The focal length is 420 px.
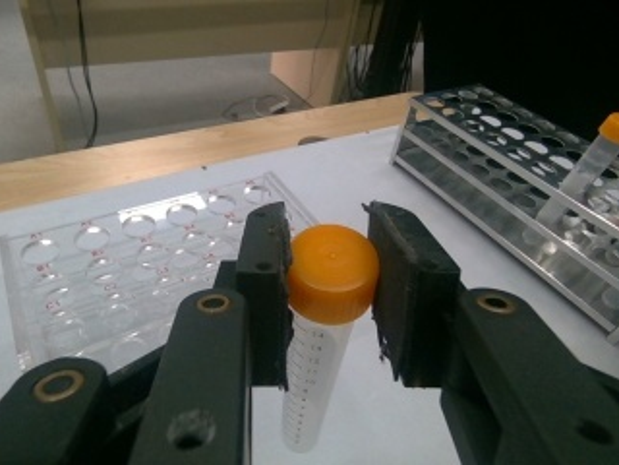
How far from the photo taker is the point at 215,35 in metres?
1.438

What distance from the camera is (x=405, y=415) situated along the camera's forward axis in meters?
0.239

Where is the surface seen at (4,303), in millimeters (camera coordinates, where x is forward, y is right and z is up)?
(249, -190, -44)

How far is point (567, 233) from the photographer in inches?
12.44

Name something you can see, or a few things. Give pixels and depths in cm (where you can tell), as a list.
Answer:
- clear plastic tube (314, 388)
- clear rack (136, 262)
- metal rack (494, 146): 34.5 cm

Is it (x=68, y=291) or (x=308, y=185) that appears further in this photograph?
(x=308, y=185)

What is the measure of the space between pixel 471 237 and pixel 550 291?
7.2 centimetres

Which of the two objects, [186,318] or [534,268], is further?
[534,268]

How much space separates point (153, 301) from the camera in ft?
0.614

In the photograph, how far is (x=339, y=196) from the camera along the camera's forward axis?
38.5 cm

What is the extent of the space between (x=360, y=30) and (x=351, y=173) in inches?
58.51

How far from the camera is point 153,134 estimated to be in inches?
64.88

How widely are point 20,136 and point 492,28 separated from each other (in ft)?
5.382

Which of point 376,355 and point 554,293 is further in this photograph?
point 554,293

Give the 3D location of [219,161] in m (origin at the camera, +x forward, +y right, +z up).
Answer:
(0.432, -0.094, 0.073)

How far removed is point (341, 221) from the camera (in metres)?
0.359

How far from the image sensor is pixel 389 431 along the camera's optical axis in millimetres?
231

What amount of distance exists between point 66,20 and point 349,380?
137.0 centimetres
